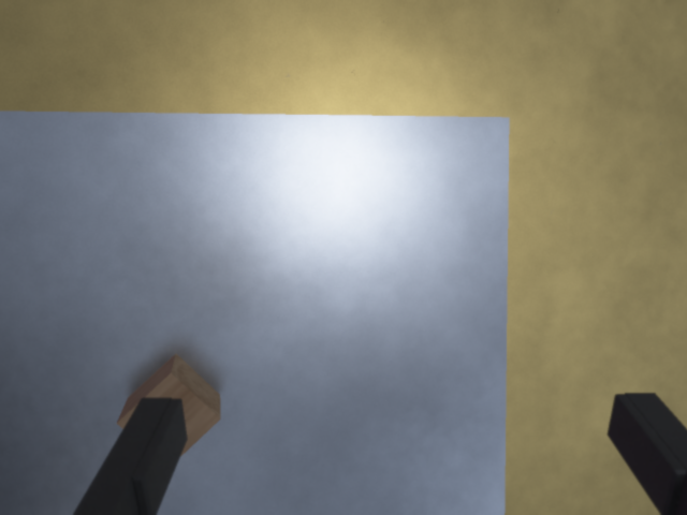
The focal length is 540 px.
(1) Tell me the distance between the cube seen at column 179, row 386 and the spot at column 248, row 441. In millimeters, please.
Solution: About 75 mm.
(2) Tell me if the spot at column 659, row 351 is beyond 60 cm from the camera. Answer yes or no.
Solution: no
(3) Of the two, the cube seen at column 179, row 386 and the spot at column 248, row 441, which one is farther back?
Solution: The farther one is the spot at column 248, row 441.
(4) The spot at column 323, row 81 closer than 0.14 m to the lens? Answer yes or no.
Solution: no
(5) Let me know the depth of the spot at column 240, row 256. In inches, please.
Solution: About 13.0 in.
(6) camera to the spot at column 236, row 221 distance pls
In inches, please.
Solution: I'd say 12.9 in.
